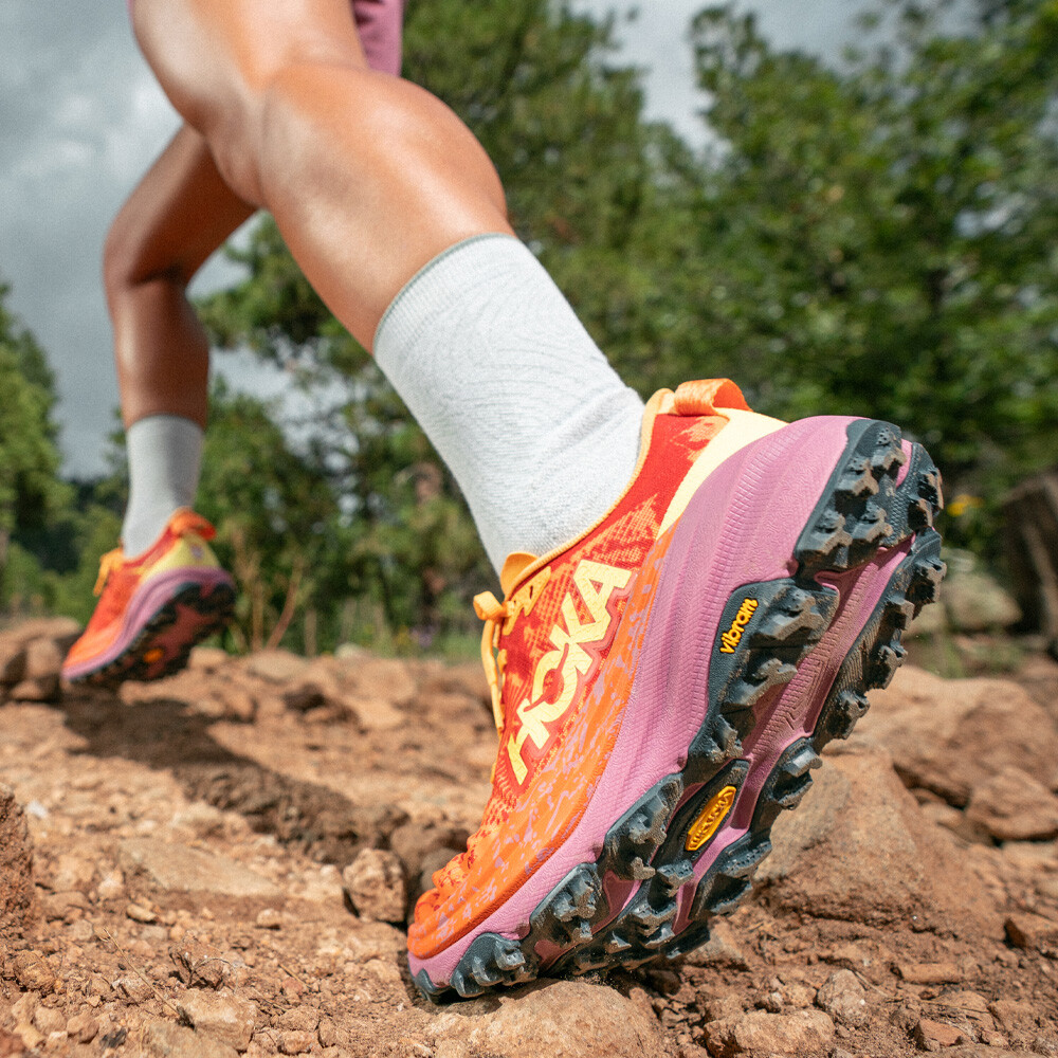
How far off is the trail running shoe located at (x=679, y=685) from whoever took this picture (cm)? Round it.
38cm
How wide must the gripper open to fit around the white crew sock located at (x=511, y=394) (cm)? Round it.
8cm
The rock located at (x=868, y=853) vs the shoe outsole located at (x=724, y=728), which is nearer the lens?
the shoe outsole
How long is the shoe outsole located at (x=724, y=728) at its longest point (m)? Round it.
0.25m
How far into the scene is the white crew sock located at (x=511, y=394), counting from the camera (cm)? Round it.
44cm
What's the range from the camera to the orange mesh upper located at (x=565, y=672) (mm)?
418mm
